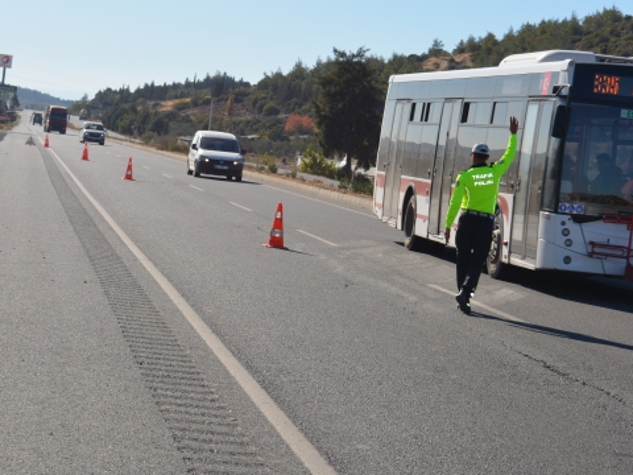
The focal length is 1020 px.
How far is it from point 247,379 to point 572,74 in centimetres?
751

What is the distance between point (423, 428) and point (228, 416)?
119 cm

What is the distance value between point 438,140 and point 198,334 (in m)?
9.13

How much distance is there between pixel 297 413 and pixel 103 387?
133 cm

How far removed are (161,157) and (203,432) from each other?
5908 cm

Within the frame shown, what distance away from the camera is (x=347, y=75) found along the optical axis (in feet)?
176

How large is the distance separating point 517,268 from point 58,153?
37.6 meters

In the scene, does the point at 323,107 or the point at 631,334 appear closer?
the point at 631,334

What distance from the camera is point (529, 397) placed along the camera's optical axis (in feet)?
23.7

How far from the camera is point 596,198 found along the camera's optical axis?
12891 millimetres

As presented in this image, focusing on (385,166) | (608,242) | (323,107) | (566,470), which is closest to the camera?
(566,470)

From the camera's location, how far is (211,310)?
32.7 ft

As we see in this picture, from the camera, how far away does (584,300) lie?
44.0ft

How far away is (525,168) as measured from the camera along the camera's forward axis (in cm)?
1365

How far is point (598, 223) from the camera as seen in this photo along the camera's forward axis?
42.2ft

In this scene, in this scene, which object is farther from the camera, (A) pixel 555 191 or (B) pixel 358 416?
(A) pixel 555 191

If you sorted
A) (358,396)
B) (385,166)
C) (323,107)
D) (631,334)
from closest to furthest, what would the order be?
(358,396) → (631,334) → (385,166) → (323,107)

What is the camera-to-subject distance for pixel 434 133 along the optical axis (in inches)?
676

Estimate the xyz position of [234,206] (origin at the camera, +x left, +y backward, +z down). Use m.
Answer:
(2.01, -24.85, -0.76)

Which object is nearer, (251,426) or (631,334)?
(251,426)

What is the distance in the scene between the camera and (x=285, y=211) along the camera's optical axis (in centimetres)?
2492

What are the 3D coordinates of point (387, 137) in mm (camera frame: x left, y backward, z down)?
(-1389, -19996, -1961)

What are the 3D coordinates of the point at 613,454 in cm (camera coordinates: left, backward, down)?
(-175, -595, 128)
